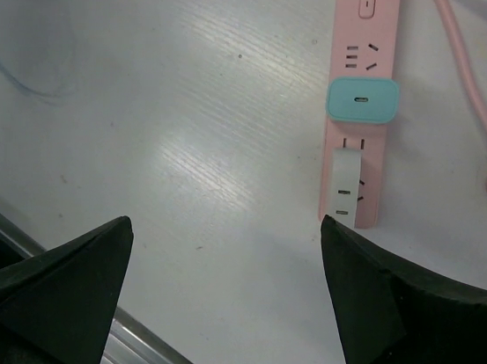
Scanning the photo from top to bottom, which of the teal adapter at (362, 101) or the white plug at (346, 180) would you reach first?
A) the white plug
B) the teal adapter
B
Which gripper side, right or left, should face away from the white plug at (346, 180) for a sideways push, as the camera sees it?
A) left
B) right
A
If detections are sorted by top-left-origin y in descending order, which comes first, the teal adapter at (362, 101) or the white plug at (346, 180)?
A) the white plug
B) the teal adapter
A
